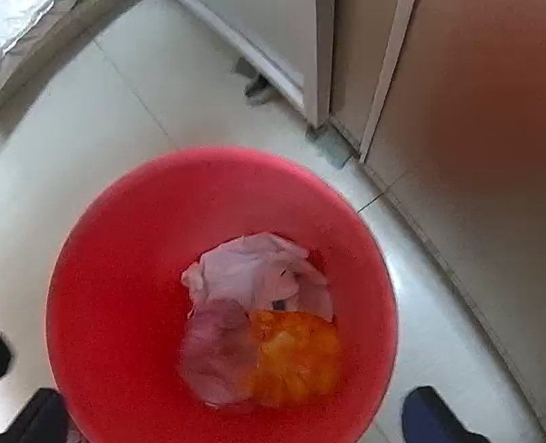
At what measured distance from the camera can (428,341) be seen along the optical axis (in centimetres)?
40.9

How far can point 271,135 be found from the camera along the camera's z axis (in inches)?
18.98

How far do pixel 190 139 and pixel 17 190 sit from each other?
0.259m

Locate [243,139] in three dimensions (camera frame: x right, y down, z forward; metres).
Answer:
(-0.035, -0.099, 0.489)

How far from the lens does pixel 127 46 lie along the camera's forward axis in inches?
20.41

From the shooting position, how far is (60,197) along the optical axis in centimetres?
49.6

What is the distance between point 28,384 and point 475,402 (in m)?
0.569

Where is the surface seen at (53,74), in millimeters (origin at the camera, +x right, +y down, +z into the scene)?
(-312, -225, 517)

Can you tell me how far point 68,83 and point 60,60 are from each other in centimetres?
4.6

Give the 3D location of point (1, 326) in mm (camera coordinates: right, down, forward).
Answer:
(-377, 136, 471)

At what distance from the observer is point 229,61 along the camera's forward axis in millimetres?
507

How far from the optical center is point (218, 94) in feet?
1.645

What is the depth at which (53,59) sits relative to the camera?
52.0cm

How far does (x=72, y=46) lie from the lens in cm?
52.2

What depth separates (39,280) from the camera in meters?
0.479
